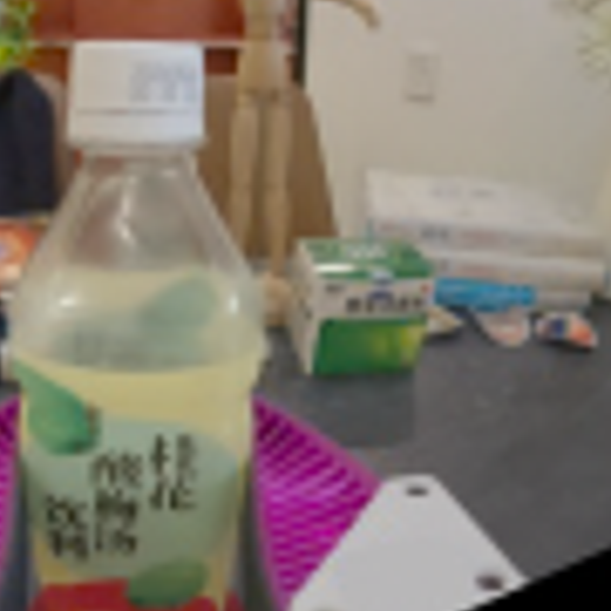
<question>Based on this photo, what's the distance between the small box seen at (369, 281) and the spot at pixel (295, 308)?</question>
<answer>78 millimeters.</answer>
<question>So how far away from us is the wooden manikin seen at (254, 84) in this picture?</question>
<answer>409 millimeters.</answer>
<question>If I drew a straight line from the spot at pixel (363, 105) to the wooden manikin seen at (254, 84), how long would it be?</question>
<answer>829 millimeters.</answer>
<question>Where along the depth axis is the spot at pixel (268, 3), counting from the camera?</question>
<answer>384 millimeters.</answer>
